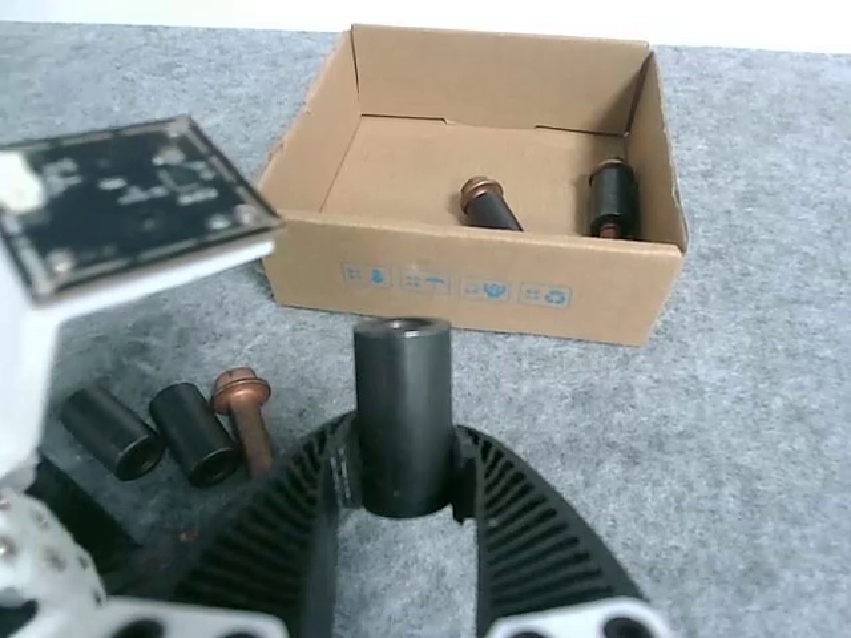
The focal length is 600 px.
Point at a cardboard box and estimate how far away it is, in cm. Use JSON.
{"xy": [415, 112], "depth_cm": 33.3}
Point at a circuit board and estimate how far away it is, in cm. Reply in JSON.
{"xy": [128, 198], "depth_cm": 10.7}
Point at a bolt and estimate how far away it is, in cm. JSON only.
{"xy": [241, 392], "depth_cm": 20.8}
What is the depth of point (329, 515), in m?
0.099
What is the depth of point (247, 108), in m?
0.351
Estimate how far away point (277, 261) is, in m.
0.226
